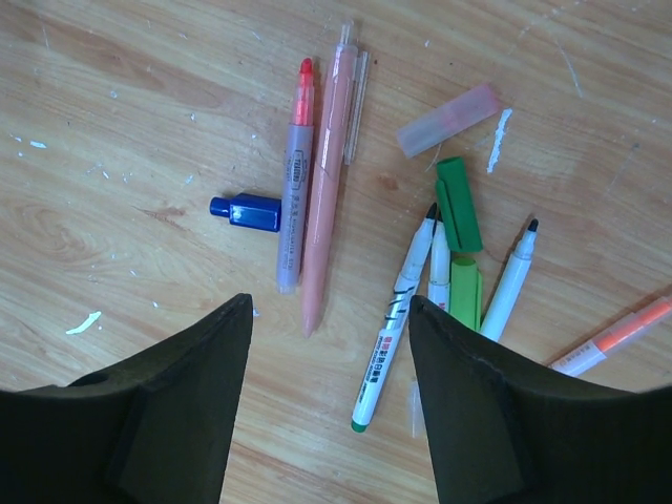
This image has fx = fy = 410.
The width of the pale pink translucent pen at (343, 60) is 1 cm.
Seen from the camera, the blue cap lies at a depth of 19 cm.
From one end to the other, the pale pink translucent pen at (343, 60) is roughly 14 cm.
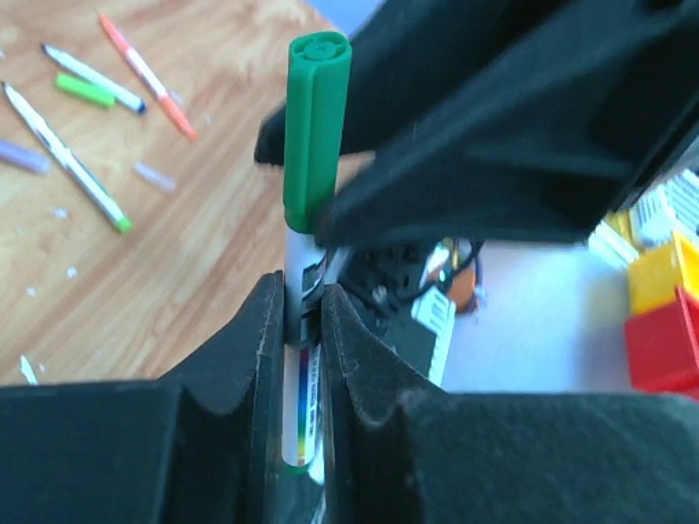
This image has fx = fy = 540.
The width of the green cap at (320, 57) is 1 cm.
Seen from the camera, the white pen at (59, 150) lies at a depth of 36 cm.
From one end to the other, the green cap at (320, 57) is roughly 4 cm.
